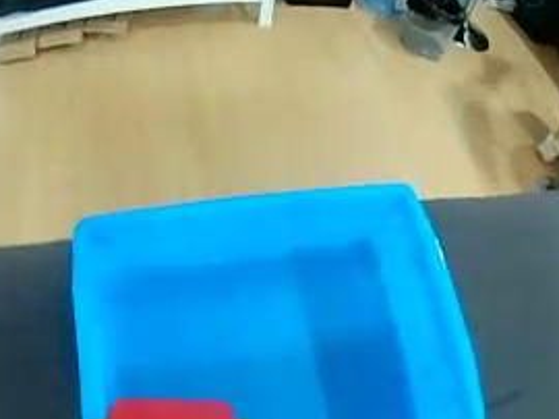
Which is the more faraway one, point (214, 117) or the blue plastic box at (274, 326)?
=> point (214, 117)
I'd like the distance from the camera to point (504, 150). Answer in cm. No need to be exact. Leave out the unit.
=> 159
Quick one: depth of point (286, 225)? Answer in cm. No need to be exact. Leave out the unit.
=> 28
